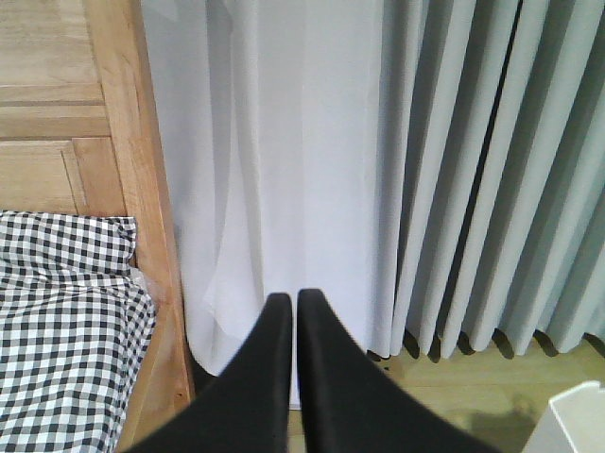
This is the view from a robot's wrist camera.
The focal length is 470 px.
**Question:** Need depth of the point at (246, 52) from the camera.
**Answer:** Around 77.1 cm

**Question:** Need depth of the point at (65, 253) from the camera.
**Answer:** Around 79.1 cm

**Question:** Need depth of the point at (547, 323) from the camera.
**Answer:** Around 134.7 cm

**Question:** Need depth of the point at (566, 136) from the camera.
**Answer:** Around 105.9 cm

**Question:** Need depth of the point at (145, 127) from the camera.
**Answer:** Around 75.3 cm

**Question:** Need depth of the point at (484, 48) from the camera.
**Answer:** Around 91.7 cm

